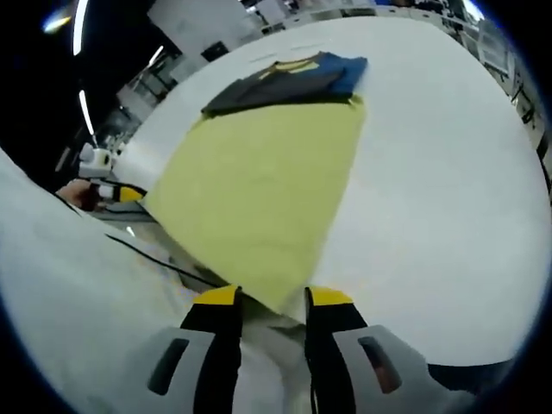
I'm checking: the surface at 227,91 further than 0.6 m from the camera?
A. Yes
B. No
B
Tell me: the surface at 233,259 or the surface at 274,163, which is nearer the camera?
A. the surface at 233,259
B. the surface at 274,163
A
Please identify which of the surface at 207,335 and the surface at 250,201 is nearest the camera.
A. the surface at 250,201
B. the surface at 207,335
B
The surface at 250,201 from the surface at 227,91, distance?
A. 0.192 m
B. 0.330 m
B
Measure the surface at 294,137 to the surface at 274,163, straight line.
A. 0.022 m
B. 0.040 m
B
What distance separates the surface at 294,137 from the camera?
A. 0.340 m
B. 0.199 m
B
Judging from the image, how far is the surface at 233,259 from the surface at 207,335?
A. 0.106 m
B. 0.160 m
A
